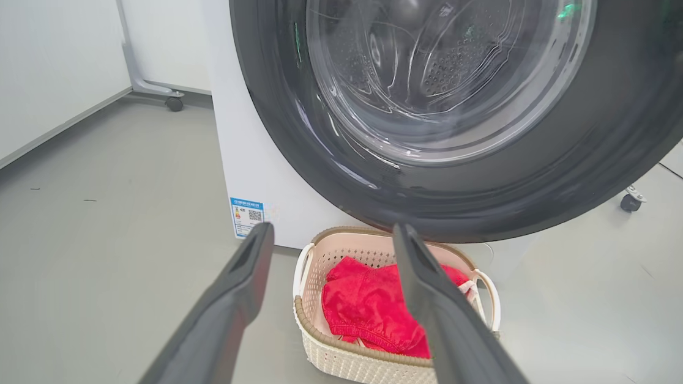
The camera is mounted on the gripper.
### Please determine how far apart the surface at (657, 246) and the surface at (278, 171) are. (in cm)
110.6

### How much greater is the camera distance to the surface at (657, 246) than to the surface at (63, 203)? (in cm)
13.6

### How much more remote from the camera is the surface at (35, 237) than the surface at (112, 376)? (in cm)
19.0

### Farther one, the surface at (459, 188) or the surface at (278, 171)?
surface at (278, 171)

